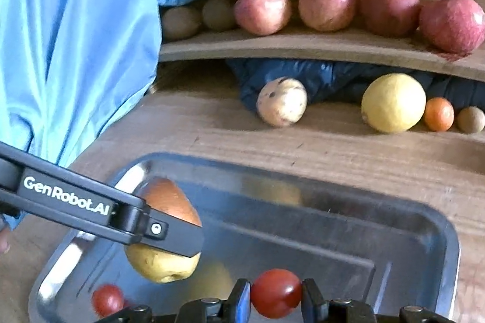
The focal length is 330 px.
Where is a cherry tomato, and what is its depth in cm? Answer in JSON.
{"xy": [275, 293], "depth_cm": 13.7}
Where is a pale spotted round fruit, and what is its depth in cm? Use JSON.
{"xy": [281, 101], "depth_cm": 30.0}
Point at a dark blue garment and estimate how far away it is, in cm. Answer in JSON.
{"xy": [338, 81], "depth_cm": 32.3}
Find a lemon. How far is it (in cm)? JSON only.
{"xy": [393, 102], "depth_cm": 26.1}
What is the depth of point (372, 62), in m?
0.289
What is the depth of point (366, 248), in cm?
22.0
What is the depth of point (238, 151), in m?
0.318
